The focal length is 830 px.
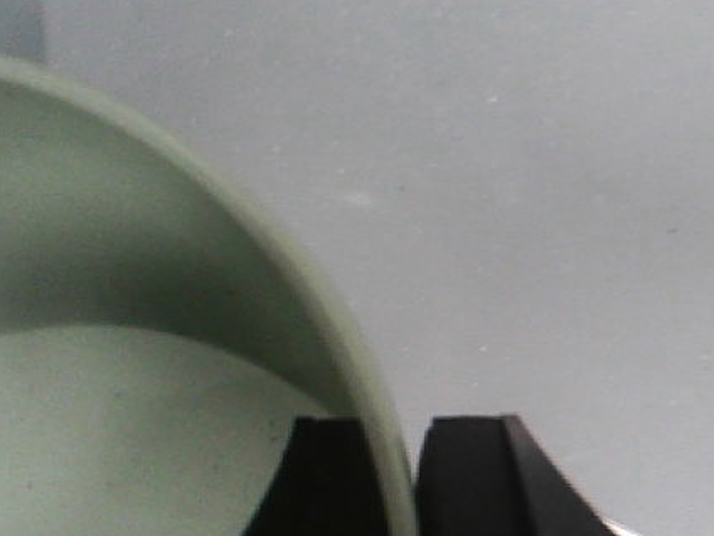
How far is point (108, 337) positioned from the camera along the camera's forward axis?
18.2cm

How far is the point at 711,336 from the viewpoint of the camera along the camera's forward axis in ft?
0.637

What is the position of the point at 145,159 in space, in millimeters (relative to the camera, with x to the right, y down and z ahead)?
(-54, -28, 215)

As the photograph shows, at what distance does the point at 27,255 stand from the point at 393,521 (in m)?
0.110

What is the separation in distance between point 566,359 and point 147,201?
0.105 metres

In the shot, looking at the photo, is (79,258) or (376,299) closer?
(79,258)

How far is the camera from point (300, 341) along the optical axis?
0.177 meters

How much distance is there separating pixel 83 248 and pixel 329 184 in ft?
0.212

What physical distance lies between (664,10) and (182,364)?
139 millimetres

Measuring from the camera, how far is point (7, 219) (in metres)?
0.164

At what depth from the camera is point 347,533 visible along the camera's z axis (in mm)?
88

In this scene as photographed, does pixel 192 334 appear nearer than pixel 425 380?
Yes

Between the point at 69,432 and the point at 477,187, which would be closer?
the point at 69,432

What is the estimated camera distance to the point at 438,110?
0.671ft

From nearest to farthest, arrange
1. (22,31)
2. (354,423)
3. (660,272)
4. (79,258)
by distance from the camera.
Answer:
(354,423) < (79,258) < (660,272) < (22,31)

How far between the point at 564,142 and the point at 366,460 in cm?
12.2

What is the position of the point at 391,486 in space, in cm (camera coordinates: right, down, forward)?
(0.4, 2.5, 9.7)

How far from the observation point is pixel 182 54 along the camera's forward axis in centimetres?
21.5

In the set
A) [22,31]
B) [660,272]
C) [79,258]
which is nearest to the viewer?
[79,258]

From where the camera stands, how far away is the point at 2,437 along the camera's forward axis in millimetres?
181

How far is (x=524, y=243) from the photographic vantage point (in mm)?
201

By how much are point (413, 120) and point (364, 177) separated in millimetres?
19

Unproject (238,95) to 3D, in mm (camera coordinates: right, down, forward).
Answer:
(-30, -44, 213)
